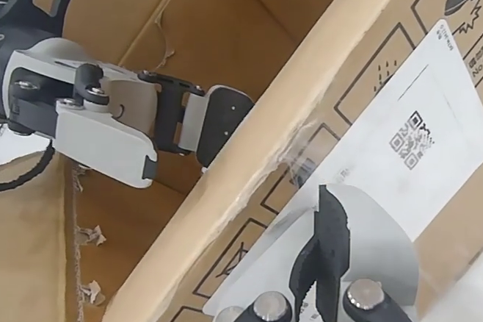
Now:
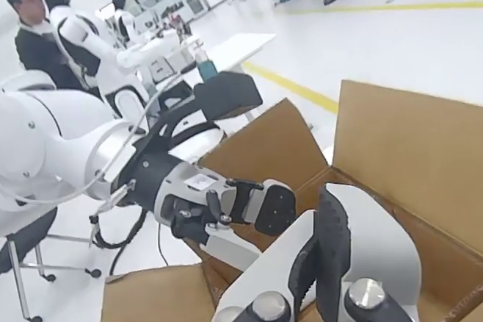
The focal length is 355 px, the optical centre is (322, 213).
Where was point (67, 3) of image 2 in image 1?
out of view
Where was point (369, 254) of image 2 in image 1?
moved
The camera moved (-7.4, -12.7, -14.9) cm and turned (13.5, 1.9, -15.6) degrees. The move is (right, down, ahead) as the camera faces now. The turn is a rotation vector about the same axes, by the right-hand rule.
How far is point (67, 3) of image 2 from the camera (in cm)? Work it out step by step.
Same point in image 1: out of view, so can't triangulate
Estimated depth ~ 183.3 cm
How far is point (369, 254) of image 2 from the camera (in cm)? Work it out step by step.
Same point in image 1: it moved, so can't triangulate
Estimated depth ~ 9.6 cm
